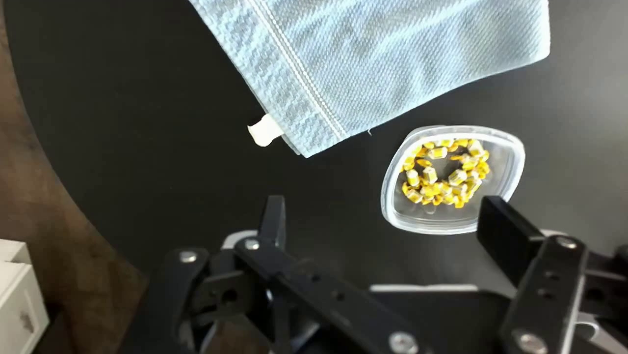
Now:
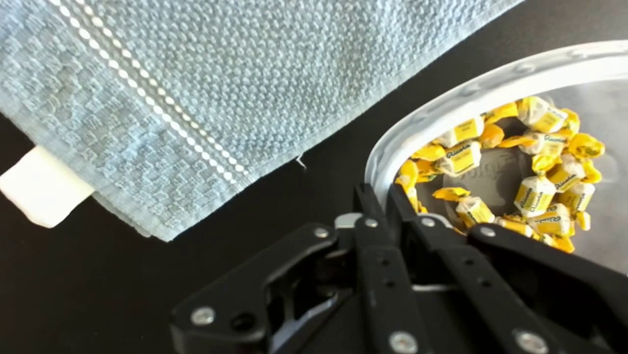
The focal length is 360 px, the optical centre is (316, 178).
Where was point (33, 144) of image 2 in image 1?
[265, 113]
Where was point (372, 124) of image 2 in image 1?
[402, 120]
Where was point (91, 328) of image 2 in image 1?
[262, 191]
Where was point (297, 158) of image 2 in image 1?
[368, 130]
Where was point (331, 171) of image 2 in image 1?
[381, 137]
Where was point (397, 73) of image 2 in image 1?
[417, 101]
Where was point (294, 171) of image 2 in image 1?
[366, 135]
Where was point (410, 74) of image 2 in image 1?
[422, 102]
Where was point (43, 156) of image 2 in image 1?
[269, 118]
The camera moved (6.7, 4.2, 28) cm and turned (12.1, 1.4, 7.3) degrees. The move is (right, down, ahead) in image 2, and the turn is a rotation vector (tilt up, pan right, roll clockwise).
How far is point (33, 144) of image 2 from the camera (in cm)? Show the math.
In image 1: (265, 113)
Lens distortion: small
Corrected for the turn = (265, 113) rotated by (-12.1, -1.4, -7.3) degrees = (254, 197)
Parallax in x = 254 - 33 = 221 px
Pixels from centre = 254 - 316 = -62 px
Depth = (focal length × move right - pixels from centre × move ahead) / parallax = (360 × 6.7 - (-62) × 28) / 221 = (2412 - (-1736)) / 221 = 4148 / 221 = 18.8 cm
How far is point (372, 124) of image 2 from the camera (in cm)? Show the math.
In image 1: (402, 120)
Lens distortion: small
Corrected for the turn = (402, 120) rotated by (-12.1, -1.4, -7.3) degrees = (388, 187)
Parallax in y = 187 - 124 = 63 px
Pixels from centre = 187 - 178 = 9 px
Depth = (focal length × move down - pixels from centre × move ahead) / parallax = (360 × 4.2 - 9 × 28) / 63 = (1512 - 252) / 63 = 1260 / 63 = 20.0 cm
